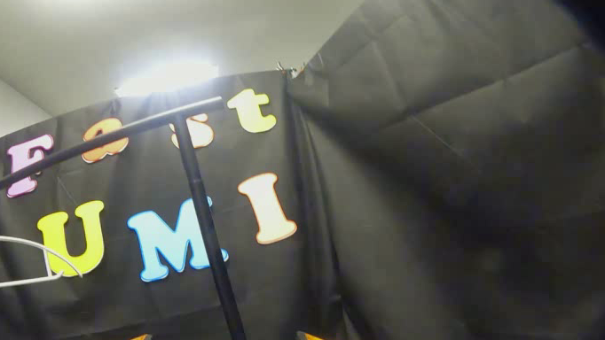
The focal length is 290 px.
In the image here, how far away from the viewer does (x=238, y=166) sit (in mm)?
1181

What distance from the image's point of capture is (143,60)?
2525 mm

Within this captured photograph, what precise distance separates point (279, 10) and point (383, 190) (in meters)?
2.448

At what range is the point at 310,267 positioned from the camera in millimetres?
1036

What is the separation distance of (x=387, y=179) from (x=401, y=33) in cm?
52.8

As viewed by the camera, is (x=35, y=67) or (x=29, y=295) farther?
(x=35, y=67)

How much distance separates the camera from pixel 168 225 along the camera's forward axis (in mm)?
968

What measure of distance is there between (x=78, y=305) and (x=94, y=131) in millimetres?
936

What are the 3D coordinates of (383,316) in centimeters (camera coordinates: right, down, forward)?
(28.7, 49.3, 75.9)

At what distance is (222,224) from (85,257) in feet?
1.858

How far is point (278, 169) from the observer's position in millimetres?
1207

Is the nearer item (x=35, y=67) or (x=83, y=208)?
(x=83, y=208)

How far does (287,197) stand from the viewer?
1.152 metres

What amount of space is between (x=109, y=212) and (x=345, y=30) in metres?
1.233

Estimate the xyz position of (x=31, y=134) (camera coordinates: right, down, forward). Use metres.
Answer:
(-1.364, -0.312, 0.974)

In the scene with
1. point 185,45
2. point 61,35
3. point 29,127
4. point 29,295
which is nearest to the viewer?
point 29,295

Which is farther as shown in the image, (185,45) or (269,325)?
(185,45)

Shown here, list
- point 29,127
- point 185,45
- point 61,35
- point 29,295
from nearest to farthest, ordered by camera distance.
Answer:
point 29,295 < point 29,127 < point 61,35 < point 185,45

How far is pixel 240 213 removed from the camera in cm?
107.1

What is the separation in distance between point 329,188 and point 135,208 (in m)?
0.766

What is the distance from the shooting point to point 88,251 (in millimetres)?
791

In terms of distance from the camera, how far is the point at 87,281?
0.731 m

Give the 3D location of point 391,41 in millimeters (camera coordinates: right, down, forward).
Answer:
(308, -466, 786)
